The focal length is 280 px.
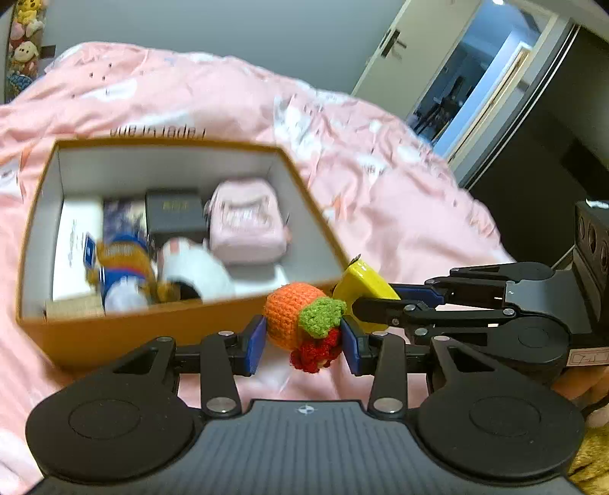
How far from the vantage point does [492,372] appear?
6.1 cm

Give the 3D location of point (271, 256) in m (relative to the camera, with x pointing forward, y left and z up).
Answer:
(0.336, 0.041, -0.005)

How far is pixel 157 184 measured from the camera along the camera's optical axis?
32.2 cm

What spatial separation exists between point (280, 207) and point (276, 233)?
63mm

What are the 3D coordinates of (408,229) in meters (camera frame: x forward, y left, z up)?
(0.348, -0.133, 0.029)

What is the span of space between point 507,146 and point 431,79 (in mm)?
901

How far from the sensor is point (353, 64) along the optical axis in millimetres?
1786

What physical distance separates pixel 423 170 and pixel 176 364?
761 mm

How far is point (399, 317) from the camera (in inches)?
6.19

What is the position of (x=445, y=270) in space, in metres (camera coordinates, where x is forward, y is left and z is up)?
(0.318, -0.172, -0.023)

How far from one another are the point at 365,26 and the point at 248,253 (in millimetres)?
2115

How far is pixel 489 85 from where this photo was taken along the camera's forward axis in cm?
232.3

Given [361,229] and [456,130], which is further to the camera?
[456,130]

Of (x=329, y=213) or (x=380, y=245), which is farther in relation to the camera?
(x=329, y=213)

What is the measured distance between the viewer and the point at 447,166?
1.012 metres

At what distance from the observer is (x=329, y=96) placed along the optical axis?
1.044m

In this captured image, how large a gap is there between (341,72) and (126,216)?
6.823 ft

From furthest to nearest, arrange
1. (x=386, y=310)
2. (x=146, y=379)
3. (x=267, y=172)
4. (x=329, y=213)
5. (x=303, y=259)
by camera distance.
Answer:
(x=329, y=213) > (x=267, y=172) > (x=303, y=259) > (x=386, y=310) > (x=146, y=379)

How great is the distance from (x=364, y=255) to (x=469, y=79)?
4.519 meters

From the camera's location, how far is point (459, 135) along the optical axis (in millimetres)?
2827

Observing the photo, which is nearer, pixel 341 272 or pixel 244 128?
pixel 341 272

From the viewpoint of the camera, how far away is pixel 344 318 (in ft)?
0.458

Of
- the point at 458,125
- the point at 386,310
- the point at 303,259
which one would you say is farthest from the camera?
the point at 458,125
